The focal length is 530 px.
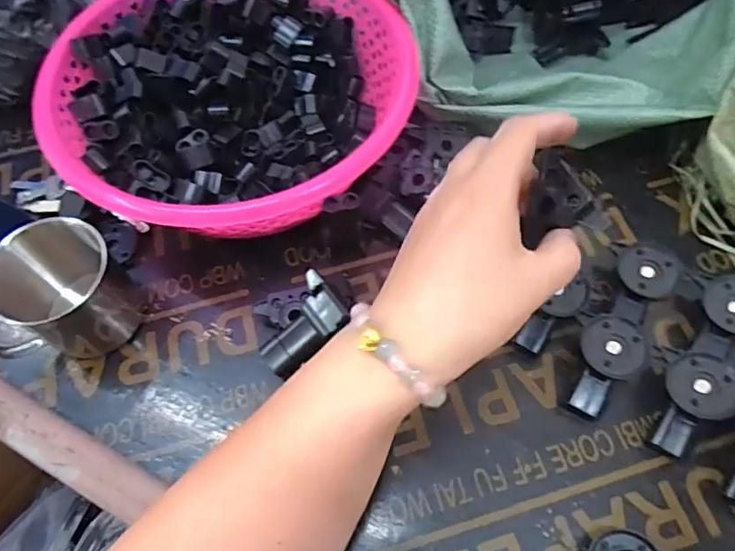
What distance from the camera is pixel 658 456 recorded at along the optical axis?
1.106 feet

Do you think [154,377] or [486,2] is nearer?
[154,377]

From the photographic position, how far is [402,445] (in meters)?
0.346

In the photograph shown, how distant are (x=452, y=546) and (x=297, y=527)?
0.117m

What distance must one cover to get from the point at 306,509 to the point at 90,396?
0.201m

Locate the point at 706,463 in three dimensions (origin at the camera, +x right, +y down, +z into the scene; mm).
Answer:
(213, 118, 332)

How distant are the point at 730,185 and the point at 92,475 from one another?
0.472 metres

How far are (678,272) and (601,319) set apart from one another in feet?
0.223

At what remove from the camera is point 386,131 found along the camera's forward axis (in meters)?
0.350

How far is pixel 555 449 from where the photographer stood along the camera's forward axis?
0.342 m

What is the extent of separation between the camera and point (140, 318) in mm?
390

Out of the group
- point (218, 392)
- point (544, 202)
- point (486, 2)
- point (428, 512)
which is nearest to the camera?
point (544, 202)

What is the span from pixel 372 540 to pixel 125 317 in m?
0.232

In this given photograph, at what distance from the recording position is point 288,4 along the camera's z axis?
1.472ft

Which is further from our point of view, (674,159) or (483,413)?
(674,159)

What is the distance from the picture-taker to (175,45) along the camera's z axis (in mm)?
433

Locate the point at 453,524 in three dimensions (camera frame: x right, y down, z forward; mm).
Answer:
(53, 153, 322)

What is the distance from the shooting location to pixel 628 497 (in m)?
0.328

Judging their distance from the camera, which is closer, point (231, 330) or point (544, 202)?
point (544, 202)

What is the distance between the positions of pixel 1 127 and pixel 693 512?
61.8 centimetres

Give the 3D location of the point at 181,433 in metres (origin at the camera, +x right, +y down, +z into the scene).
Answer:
(-0.123, 0.106, 0.351)

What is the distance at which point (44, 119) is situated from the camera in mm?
359

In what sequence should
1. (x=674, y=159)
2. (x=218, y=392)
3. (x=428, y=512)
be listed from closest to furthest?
(x=428, y=512) < (x=218, y=392) < (x=674, y=159)
